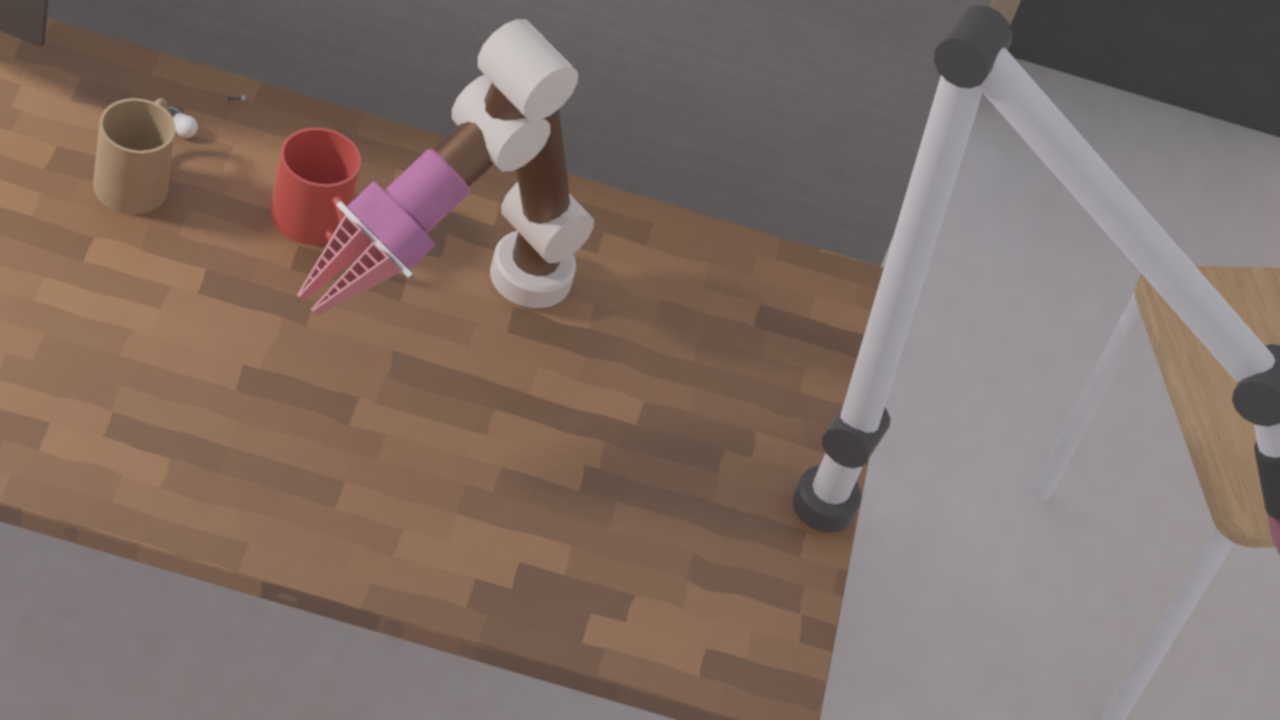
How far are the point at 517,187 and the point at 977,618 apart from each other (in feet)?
3.747

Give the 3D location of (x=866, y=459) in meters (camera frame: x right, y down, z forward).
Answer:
(0.231, 0.101, 2.954)

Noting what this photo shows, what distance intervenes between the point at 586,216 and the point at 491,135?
0.229 metres

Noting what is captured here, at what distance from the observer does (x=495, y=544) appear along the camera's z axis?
2.955 m

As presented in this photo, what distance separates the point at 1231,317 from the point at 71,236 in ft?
4.061

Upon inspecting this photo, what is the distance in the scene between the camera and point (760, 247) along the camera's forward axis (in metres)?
3.304

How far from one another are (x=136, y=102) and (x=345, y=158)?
0.761ft

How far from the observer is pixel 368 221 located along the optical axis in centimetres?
290.0

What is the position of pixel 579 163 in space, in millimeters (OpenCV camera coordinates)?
(-77, -250, 3684)

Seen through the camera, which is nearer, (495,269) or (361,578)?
(361,578)

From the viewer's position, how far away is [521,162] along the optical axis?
9.648 feet

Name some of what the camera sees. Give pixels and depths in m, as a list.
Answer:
- mug (314,184): 3.090 m

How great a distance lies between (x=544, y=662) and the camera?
2.875 meters

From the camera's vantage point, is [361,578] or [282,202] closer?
[361,578]

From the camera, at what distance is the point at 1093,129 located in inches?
181.31

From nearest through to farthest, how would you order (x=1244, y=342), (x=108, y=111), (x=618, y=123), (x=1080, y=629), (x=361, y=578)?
(x=1244, y=342) < (x=361, y=578) < (x=108, y=111) < (x=618, y=123) < (x=1080, y=629)

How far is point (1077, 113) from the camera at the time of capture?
4.621 meters

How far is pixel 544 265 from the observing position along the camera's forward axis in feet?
10.313
